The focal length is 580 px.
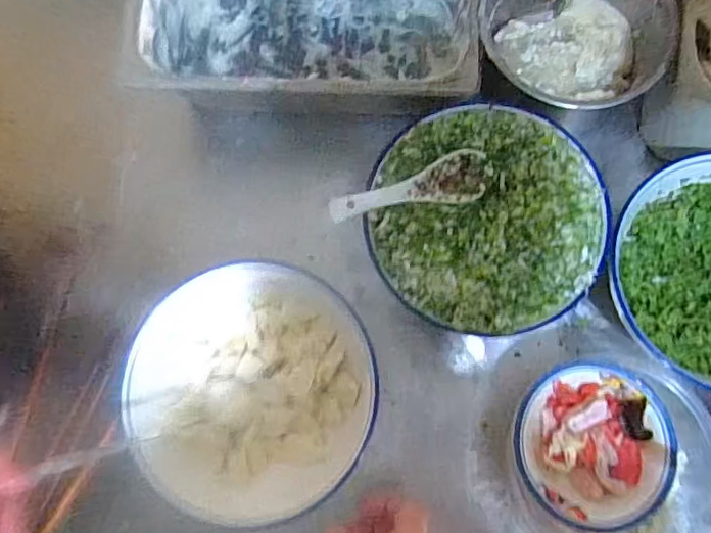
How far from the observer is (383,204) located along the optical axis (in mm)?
474

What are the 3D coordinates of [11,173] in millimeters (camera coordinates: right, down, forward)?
(-356, -98, 630)

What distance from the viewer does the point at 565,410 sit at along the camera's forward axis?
463mm

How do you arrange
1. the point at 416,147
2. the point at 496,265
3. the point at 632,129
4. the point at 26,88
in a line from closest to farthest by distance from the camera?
the point at 496,265
the point at 416,147
the point at 632,129
the point at 26,88

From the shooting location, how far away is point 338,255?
568 millimetres

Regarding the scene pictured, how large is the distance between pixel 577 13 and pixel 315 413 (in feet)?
1.520

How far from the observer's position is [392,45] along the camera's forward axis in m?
0.614

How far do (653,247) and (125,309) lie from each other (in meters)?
0.498

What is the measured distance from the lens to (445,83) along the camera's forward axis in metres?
0.495

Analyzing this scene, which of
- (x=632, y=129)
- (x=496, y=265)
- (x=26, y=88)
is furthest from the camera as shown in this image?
(x=26, y=88)

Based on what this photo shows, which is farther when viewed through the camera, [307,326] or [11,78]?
[11,78]

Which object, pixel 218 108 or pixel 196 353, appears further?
pixel 218 108

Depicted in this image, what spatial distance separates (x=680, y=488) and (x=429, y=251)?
308 mm

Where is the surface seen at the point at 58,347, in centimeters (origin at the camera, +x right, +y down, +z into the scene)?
(-28.2, 7.7, 58.1)

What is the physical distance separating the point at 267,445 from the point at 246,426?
24mm

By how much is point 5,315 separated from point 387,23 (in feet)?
1.587

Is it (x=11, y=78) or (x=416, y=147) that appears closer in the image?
(x=416, y=147)

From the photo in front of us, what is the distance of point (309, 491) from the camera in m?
0.469

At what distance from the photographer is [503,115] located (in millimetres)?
486

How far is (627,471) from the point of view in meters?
0.446

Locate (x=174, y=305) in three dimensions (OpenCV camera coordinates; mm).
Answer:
(-146, 31, 485)

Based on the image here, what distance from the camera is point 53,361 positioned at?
578mm

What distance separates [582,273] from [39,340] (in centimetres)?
50.6
